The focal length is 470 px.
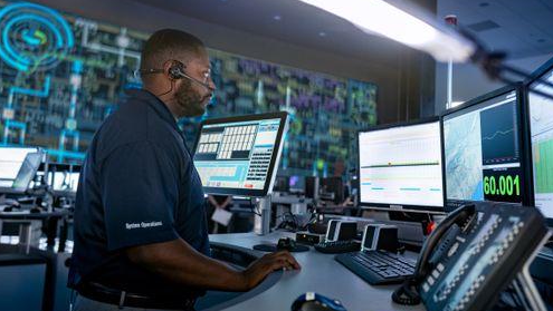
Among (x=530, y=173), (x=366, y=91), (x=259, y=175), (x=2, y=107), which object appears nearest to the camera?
(x=530, y=173)

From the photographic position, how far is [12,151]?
505 centimetres

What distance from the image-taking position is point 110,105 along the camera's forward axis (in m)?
6.11

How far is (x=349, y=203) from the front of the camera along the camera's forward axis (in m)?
5.40

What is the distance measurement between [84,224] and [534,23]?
23.7 ft

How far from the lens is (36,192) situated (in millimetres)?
4450

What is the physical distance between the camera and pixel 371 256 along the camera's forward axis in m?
1.26

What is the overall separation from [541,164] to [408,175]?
71cm

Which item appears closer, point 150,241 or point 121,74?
point 150,241

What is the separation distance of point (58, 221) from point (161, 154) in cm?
378

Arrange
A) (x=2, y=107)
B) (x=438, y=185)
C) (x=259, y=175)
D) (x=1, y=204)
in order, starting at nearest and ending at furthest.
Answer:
(x=438, y=185)
(x=259, y=175)
(x=1, y=204)
(x=2, y=107)

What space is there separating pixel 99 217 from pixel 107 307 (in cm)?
22

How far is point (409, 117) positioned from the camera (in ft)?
10.8

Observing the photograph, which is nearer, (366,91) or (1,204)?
(1,204)

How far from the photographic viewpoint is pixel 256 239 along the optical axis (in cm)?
192

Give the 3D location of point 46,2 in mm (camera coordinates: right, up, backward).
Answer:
(-2777, 1856, -5754)

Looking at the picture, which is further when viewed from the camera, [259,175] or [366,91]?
[366,91]

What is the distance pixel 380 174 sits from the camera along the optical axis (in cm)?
184

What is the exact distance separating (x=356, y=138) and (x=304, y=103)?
610 centimetres

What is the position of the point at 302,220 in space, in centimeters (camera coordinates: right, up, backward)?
(12, -31, -222)

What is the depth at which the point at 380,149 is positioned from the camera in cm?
185

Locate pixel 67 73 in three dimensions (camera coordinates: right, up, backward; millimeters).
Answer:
(-2538, 1011, -5809)

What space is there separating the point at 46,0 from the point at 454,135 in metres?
5.76
